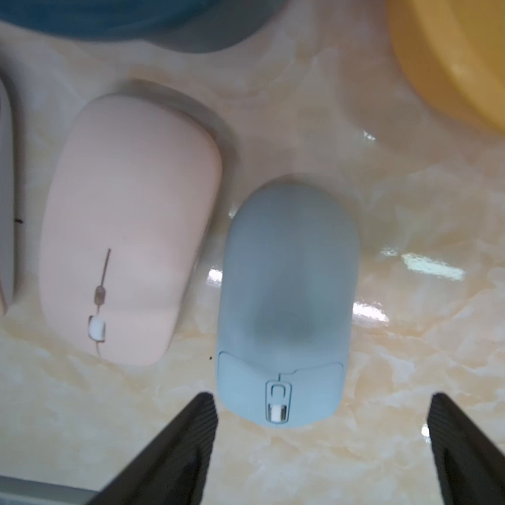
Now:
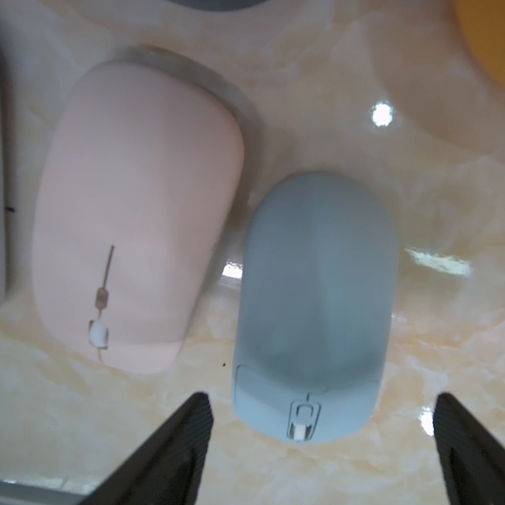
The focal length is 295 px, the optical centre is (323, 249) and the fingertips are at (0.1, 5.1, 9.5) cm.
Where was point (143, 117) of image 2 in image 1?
[135, 140]
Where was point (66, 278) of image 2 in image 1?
[68, 278]
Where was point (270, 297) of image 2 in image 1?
[246, 291]
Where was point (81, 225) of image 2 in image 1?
[83, 231]
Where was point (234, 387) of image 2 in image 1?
[217, 375]
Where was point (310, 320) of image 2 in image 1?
[282, 310]
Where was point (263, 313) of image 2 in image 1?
[242, 305]
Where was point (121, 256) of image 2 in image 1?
[117, 258]
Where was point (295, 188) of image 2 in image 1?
[269, 196]
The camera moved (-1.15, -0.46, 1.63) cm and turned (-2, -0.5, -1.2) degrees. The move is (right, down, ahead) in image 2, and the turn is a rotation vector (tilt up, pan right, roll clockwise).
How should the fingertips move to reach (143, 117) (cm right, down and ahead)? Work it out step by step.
Same point in image 1: (135, 140)
Lens distortion: small
Without the rotation = (135, 140) rotated by (2, 0.5, 1.2) degrees = (138, 125)
Disparity in y = 125 - 117 = 8 px, too small to triangulate
Estimated depth: about 8.5 cm
Right of the camera: about -5.2 cm
Down from the camera: about -3.5 cm
Offset = (right, down, depth) - fingertips = (-5.2, -3.5, 8.5) - (0.1, 5.1, 9.5) = (-5.3, -8.6, -1.0) cm
Would closing now pinch that exact spot? no
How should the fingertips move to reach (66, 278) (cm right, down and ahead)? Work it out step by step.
Same point in image 1: (68, 278)
Lens distortion: small
Without the rotation = (68, 278) rotated by (2, 0.5, 1.2) degrees = (73, 262)
Disparity in y = 262 - 278 = -16 px
Pixels from centre = 262 - 249 = 13 px
Depth = (focal length * move down - pixels from centre * move ahead) / disparity = (295 * (-0.46) - 13 * 1.63) / (-16) = (-135.7 - 21.19) / (-16) = -156.89 / (-16) = 9.8 cm
Right of the camera = (x - centre x) * depth / focal length = (66 - 323) * 9.8 / 295 = -8.5 cm
Down from the camera = (y - centre y) * depth / focal length = (278 - 249) * 9.8 / 295 = 1.0 cm
Offset = (right, down, depth) - fingertips = (-8.5, 1.0, 9.8) - (0.1, 5.1, 9.5) = (-8.6, -4.1, 0.3) cm
Would closing now pinch that exact spot? no
